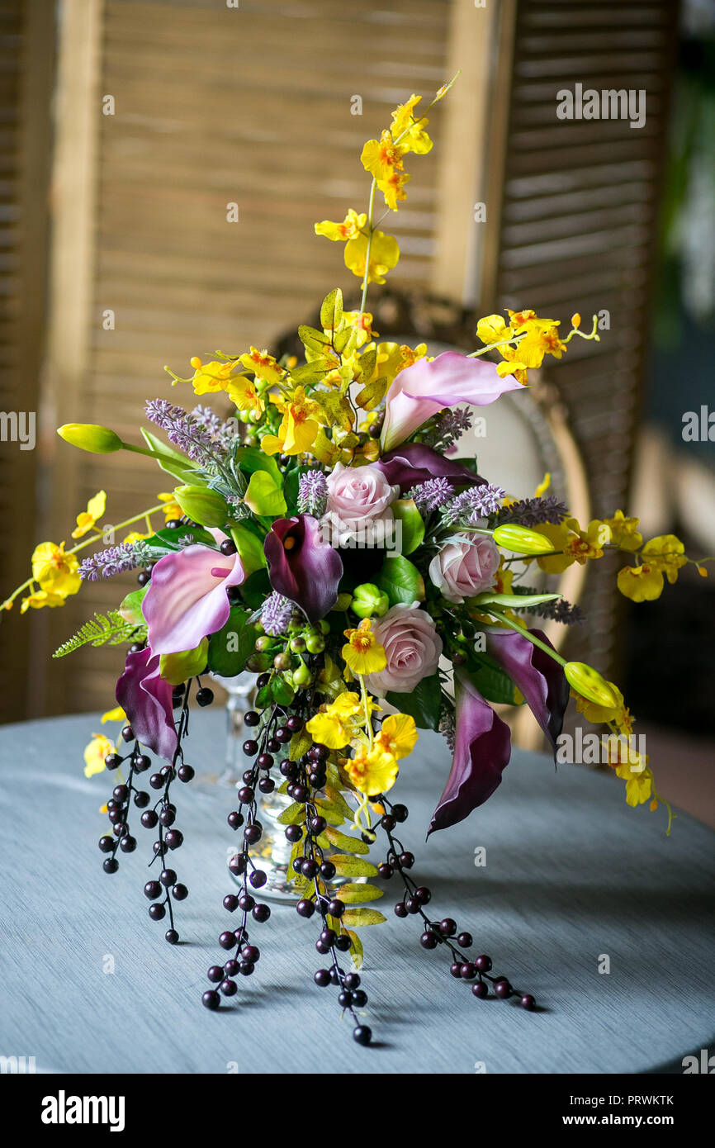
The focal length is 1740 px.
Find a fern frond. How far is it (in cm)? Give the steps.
Location: (101, 633)
Endpoints: (53, 653), (143, 626)
Apparent size = sqrt((143 - 53)**2 + (653 - 626)**2) = 94 px
Actual size ~ 7.2 cm
Depth = focal length * actual size / apparent size = 1740 * 7.2 / 94 = 133.3 cm
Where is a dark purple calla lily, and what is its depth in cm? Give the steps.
Location: (472, 756)
Endpoints: (455, 824), (480, 694)
Apparent size = sqrt((480 - 455)**2 + (824 - 694)**2) = 132 px
Actual size ~ 9.7 cm
Depth = focal length * actual size / apparent size = 1740 * 9.7 / 132 = 127.9 cm
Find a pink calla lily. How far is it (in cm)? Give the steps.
Location: (437, 391)
Endpoints: (385, 415), (494, 367)
Apparent size = sqrt((494 - 385)**2 + (415 - 367)**2) = 119 px
Actual size ~ 9.1 cm
Depth = focal length * actual size / apparent size = 1740 * 9.1 / 119 = 133.1 cm
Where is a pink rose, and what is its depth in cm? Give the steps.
Location: (405, 649)
Endpoints: (395, 692), (417, 602)
Apparent size = sqrt((417 - 395)**2 + (692 - 602)**2) = 93 px
Actual size ~ 6.7 cm
Depth = focal length * actual size / apparent size = 1740 * 6.7 / 93 = 125.4 cm
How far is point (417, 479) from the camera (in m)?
1.304
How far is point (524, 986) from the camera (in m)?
1.298
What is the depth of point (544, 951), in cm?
135.2
